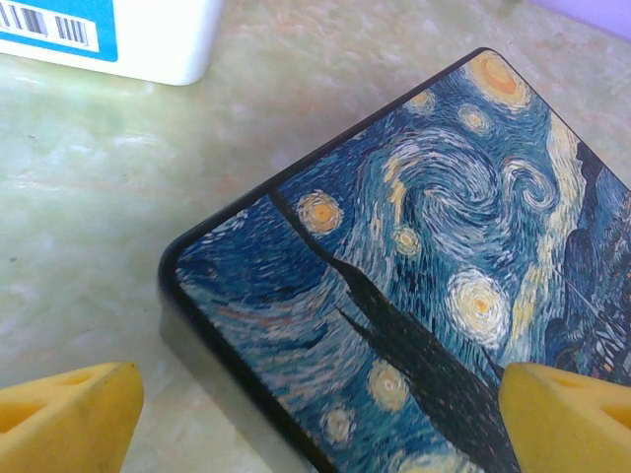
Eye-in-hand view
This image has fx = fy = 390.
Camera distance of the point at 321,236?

Around 13.8 centimetres

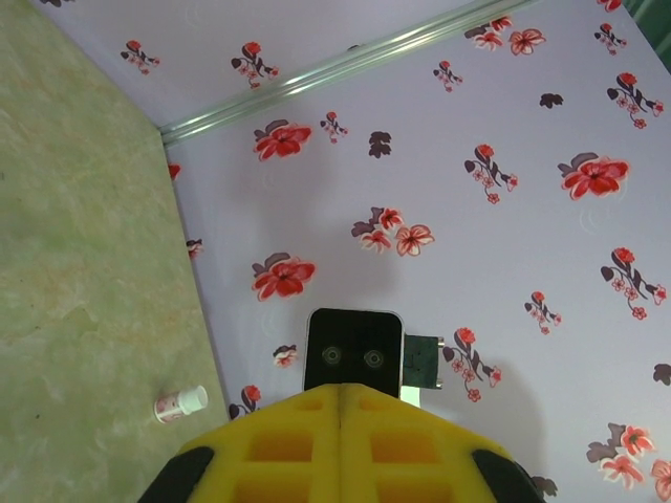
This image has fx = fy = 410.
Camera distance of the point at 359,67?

Around 82.0 centimetres

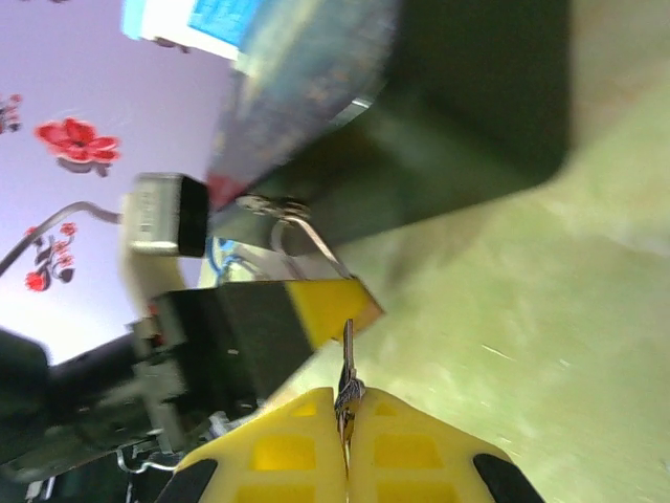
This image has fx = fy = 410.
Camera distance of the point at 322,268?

Around 30.7 centimetres

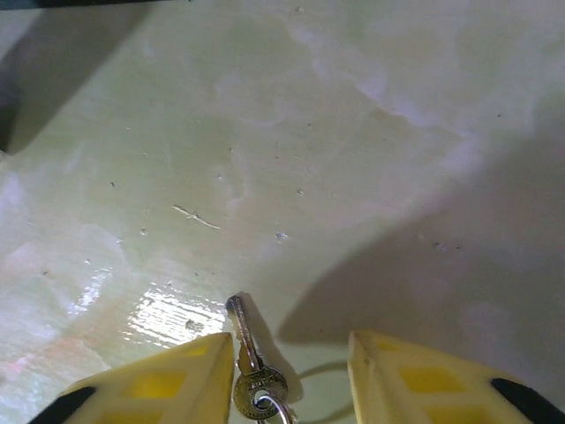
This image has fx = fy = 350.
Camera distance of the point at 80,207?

Around 11.3 centimetres

